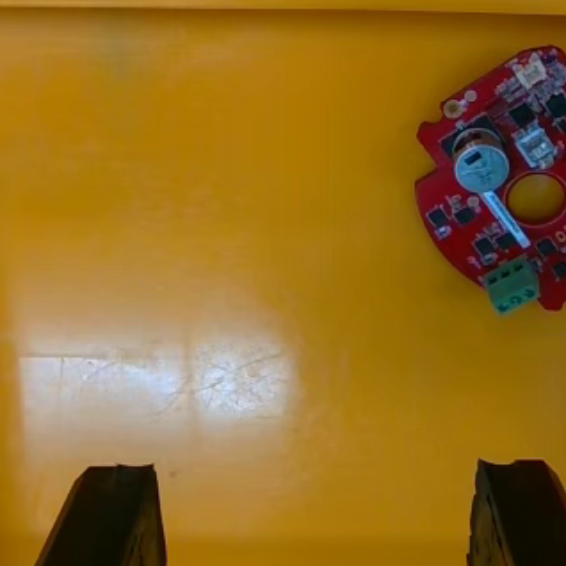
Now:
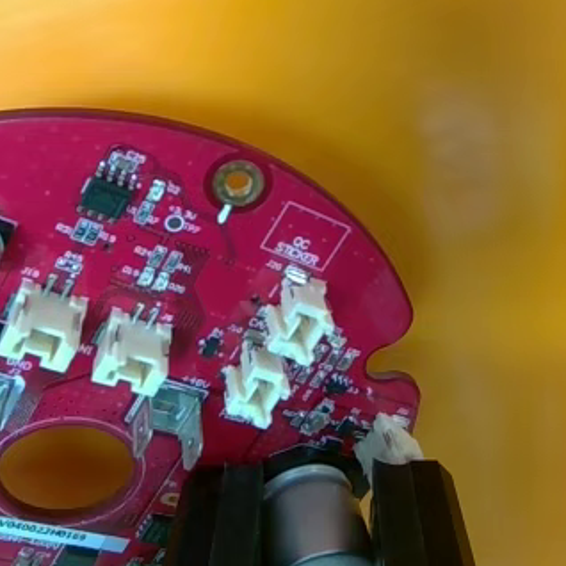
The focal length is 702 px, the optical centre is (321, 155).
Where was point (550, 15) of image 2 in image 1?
out of view
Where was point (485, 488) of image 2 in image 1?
out of view
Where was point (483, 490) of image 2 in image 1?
out of view
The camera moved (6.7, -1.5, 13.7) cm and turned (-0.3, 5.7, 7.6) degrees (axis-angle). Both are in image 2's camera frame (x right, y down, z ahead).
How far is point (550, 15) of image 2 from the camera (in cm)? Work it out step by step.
Same point in image 1: out of view, so can't triangulate
Estimated depth: about 10.0 cm
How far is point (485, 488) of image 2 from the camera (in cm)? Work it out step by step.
Same point in image 1: out of view, so can't triangulate
Estimated depth: about 12.9 cm
